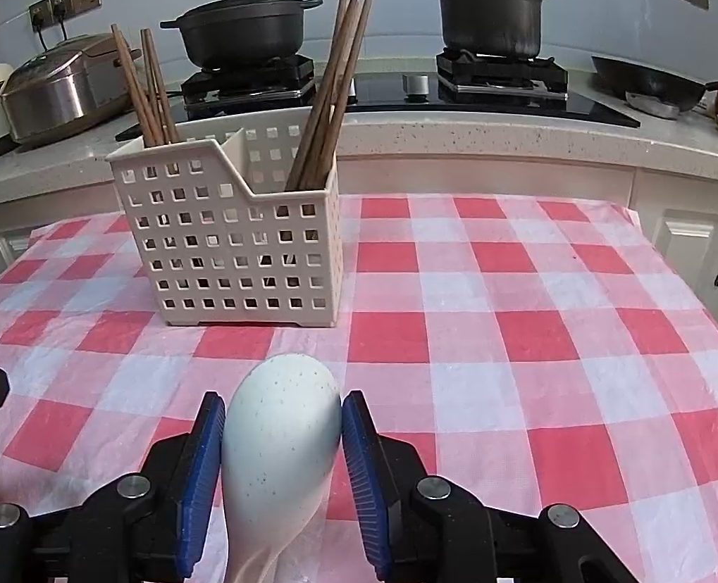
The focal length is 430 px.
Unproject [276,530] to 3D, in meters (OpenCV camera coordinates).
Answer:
(-0.019, 0.063, 0.100)

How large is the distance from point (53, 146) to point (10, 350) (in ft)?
1.95

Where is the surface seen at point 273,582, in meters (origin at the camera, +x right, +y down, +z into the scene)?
(-0.034, 0.135, 0.165)

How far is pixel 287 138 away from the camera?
1.040 feet

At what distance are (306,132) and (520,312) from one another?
0.21 m

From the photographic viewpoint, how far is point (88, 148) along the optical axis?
21.73 inches

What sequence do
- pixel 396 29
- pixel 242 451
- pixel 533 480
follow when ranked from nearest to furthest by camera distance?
1. pixel 242 451
2. pixel 533 480
3. pixel 396 29

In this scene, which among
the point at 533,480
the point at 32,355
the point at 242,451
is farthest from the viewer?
the point at 32,355

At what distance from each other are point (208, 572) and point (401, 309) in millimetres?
233

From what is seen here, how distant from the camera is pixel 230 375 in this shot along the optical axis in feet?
0.93

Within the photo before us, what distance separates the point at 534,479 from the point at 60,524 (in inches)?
8.72

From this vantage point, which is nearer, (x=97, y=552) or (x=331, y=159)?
(x=97, y=552)

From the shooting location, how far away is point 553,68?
624 mm

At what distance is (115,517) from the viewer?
60 mm

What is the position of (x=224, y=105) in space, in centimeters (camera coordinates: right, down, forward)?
(-21.8, -31.8, 66.5)

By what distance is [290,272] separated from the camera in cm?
29.5

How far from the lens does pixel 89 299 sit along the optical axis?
369 mm

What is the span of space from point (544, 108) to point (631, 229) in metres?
0.23

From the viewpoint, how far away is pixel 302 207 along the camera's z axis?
267mm

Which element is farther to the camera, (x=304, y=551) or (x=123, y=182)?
(x=123, y=182)

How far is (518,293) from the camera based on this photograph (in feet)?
1.16

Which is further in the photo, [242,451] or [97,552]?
[242,451]

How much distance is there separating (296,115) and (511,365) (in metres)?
0.24
